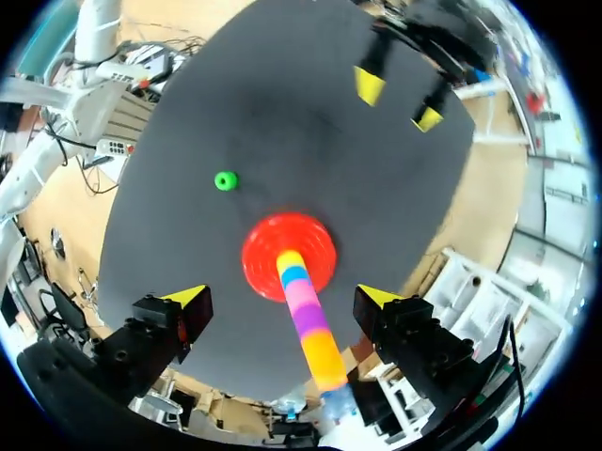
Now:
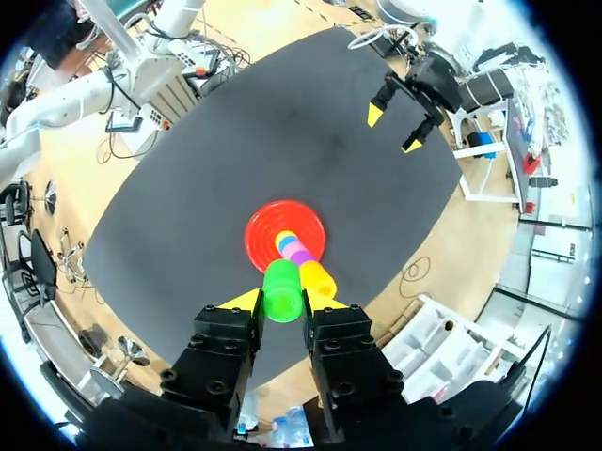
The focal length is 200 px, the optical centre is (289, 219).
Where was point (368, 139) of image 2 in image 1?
[364, 115]
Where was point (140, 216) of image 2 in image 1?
[134, 262]
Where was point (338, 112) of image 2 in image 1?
[318, 84]
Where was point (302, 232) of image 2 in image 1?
[305, 247]
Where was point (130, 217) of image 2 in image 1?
[125, 265]
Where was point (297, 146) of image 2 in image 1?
[276, 142]
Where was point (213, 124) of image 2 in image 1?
[170, 144]
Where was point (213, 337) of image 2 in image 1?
on the gripper
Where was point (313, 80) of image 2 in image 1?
[276, 51]
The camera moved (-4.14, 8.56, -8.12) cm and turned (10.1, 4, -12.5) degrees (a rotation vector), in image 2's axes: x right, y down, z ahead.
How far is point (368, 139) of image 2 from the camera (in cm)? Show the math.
Same point in image 1: (364, 115)
Lens distortion: too large to triangulate
Estimated depth ~ 44.0 cm
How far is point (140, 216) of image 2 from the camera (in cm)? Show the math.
Same point in image 1: (134, 262)
Lens distortion: too large to triangulate
Estimated depth ~ 40.1 cm
